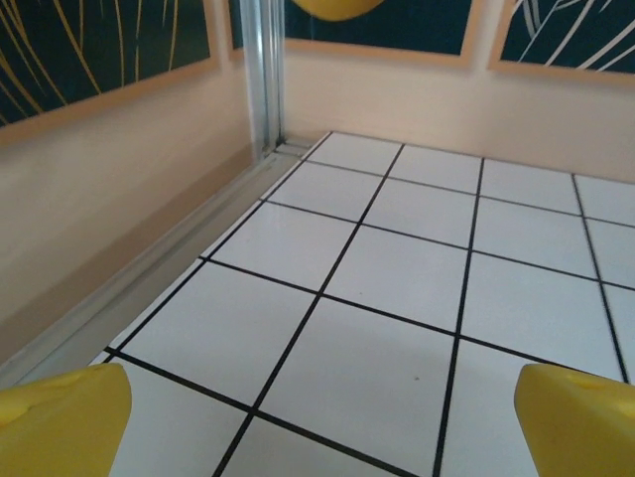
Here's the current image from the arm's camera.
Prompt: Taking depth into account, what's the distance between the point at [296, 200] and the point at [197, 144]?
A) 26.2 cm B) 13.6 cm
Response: B)

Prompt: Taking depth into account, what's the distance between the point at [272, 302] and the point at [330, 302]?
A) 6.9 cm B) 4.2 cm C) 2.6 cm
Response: B)

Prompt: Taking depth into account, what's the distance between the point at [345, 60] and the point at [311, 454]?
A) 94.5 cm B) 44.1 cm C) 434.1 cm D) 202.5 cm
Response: B)

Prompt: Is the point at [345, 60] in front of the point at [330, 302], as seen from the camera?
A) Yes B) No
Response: B)

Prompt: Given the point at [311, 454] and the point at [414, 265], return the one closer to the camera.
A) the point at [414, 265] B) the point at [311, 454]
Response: B)

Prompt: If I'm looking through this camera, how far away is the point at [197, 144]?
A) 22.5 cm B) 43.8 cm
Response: B)

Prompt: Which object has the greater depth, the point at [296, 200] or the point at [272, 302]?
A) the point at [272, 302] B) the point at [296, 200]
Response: B)

